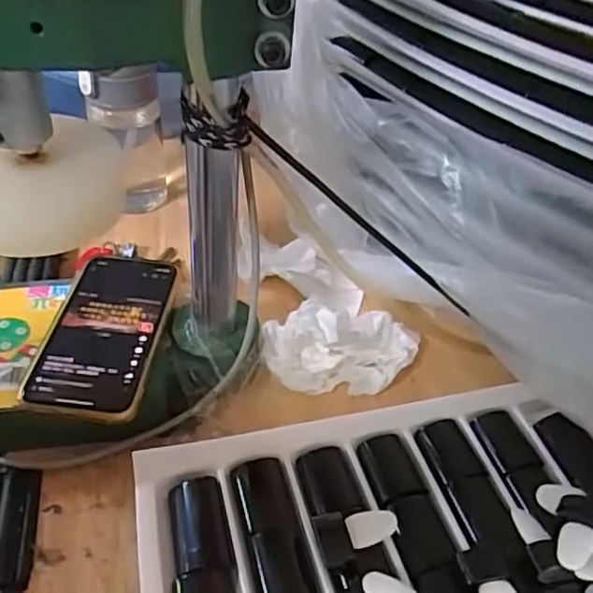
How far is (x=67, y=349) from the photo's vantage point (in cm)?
42.5

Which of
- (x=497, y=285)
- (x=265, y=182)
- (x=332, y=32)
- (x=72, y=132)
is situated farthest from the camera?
(x=265, y=182)

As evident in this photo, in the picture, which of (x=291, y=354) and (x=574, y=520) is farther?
(x=291, y=354)

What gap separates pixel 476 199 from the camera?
1.445 ft

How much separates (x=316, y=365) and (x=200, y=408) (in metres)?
0.10

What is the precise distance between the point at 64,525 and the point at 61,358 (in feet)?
0.35

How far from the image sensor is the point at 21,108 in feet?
1.06

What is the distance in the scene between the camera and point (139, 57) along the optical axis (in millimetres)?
276

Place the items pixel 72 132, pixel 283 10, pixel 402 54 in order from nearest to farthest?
pixel 283 10 → pixel 72 132 → pixel 402 54

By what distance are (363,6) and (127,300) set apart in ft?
1.03

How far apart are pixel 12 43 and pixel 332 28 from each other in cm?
33.1

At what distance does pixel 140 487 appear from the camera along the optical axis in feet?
1.29

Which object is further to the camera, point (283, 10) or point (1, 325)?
point (1, 325)

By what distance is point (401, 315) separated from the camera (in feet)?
1.77

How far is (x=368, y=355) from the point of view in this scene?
50.4cm

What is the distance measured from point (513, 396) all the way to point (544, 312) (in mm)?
90

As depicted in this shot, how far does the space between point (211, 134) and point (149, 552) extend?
0.819 ft

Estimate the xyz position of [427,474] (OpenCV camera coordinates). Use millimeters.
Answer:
(89, 120, 419)

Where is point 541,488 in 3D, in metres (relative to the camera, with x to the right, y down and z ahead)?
(0.159, 0.125, 0.405)

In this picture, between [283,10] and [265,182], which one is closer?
[283,10]

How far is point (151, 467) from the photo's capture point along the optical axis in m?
0.40

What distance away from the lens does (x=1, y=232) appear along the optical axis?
324 millimetres

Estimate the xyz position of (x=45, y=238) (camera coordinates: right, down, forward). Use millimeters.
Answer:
(-134, -31, 332)
